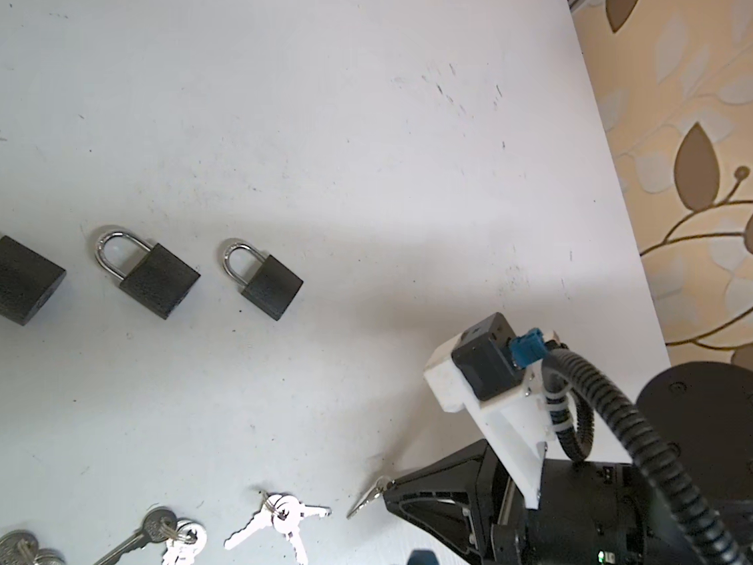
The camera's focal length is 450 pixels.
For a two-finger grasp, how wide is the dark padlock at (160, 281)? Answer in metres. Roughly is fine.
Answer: That'd be about 0.03 m.
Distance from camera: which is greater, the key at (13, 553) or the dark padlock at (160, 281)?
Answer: The farther one is the dark padlock.
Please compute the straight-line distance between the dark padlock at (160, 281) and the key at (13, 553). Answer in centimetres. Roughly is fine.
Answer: I get 14 cm.
